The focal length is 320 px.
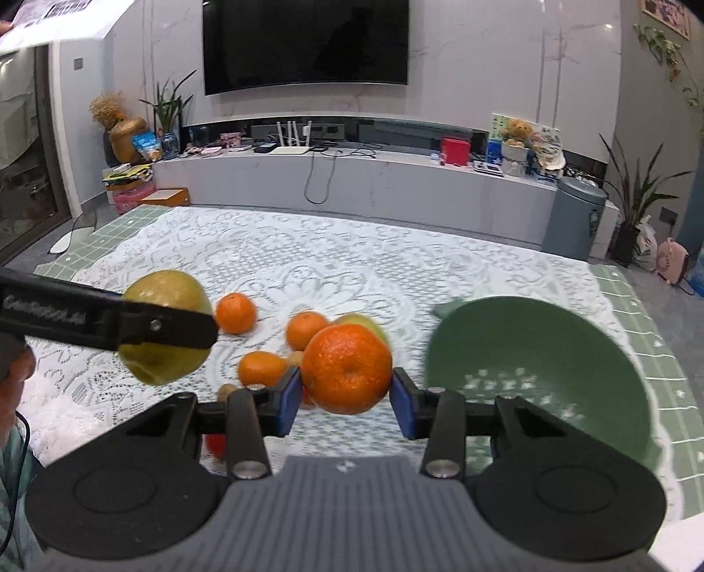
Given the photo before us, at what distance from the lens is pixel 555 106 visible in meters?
1.27

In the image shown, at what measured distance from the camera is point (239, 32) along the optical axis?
1.36 metres

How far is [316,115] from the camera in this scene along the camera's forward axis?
168.1 centimetres

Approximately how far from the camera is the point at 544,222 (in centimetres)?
140.4

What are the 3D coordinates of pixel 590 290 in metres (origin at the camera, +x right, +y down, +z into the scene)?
(0.396, -0.009, 0.430)

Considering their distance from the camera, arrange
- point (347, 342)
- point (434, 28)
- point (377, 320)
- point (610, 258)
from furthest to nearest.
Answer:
point (610, 258) → point (434, 28) → point (377, 320) → point (347, 342)

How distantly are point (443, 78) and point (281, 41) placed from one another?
89.1 centimetres

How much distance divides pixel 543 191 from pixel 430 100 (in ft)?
2.46

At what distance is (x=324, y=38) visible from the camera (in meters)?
1.32

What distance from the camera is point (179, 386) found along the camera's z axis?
0.950 feet

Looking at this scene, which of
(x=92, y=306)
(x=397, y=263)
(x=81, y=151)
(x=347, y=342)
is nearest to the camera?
(x=92, y=306)

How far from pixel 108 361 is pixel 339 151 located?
1573 millimetres

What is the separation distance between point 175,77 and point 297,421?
2.38 meters

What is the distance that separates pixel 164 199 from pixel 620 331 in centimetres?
213.2

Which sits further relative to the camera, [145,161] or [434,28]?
[145,161]

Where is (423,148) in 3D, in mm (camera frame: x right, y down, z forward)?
(428, -824, 1677)

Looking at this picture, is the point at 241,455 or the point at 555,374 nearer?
the point at 241,455

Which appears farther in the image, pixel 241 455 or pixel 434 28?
pixel 434 28

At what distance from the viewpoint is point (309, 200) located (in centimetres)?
171.1

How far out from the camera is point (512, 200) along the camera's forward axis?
1412mm

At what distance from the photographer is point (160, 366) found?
0.15 meters

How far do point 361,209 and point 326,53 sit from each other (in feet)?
2.90

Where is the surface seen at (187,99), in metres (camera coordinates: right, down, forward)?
(-1.078, -1.335, 1.756)
